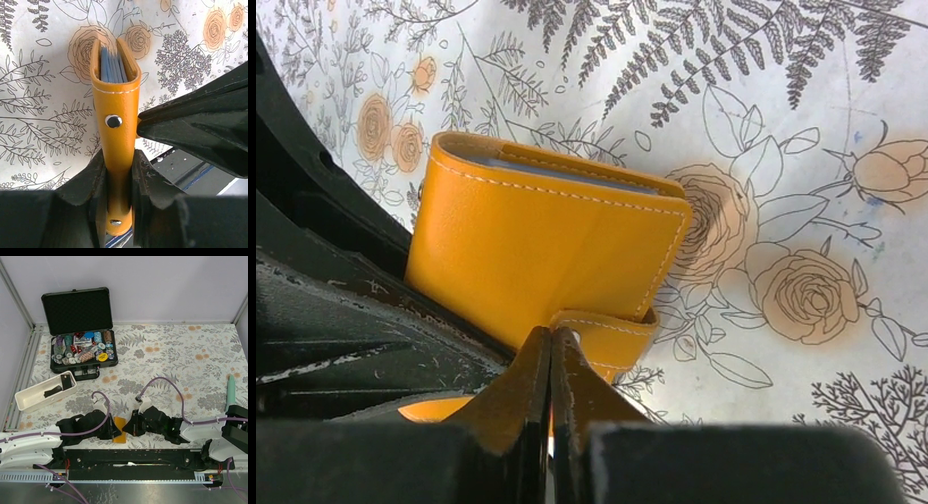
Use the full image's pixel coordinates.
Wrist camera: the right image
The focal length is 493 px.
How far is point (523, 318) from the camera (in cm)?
14.7
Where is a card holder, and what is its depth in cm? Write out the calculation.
Pixel: (533, 250)
Edge pixels: (416, 225), (660, 285)
Size in pixels = sqrt((660 - 416)**2 + (285 - 225)**2) = 251 px
Physical size ~ 7.2 cm
Depth = focal length * physical size / size in pixels = 493 * 7.2 / 251 = 14.1 cm
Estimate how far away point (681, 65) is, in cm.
16.3
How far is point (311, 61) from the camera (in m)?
0.346
